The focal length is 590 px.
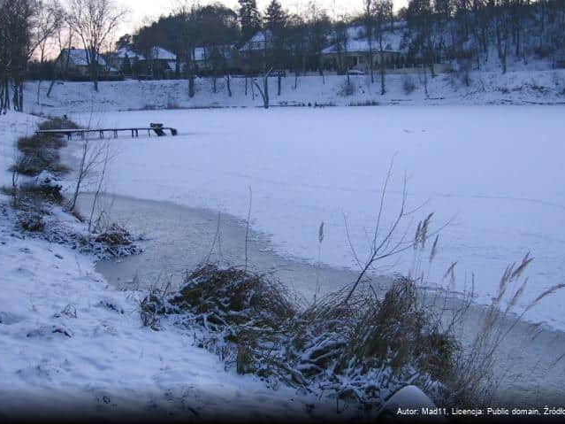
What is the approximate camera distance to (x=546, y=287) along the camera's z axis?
6.50m

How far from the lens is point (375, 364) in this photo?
4.29 meters

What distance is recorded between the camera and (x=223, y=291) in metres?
5.78

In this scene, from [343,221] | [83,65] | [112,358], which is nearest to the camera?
[112,358]

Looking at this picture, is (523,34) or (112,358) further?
(523,34)

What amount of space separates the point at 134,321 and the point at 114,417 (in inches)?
70.1

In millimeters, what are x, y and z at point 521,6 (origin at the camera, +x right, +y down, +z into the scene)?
(26432, -22714, 64806)

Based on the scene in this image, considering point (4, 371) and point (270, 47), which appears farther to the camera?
point (270, 47)

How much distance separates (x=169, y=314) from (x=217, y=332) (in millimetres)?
633

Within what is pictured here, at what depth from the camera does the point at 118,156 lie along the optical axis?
19.9 meters

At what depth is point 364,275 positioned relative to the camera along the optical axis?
284 inches

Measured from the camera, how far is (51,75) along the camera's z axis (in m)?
63.9

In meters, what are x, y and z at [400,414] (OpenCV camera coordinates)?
(0.72, 1.22, 3.56)

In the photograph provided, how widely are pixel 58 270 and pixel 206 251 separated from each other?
2120 mm

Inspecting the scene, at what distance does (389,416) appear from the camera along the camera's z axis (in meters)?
3.61

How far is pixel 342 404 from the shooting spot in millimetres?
3970

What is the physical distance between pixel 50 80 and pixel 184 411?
69.2 m

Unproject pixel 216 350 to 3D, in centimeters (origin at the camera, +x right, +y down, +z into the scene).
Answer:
(-53, 111, 480)

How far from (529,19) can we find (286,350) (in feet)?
230

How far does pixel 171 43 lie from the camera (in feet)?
257

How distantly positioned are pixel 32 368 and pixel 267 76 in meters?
58.5

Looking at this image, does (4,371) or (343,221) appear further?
(343,221)

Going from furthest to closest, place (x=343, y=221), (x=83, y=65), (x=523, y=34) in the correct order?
1. (x=83, y=65)
2. (x=523, y=34)
3. (x=343, y=221)
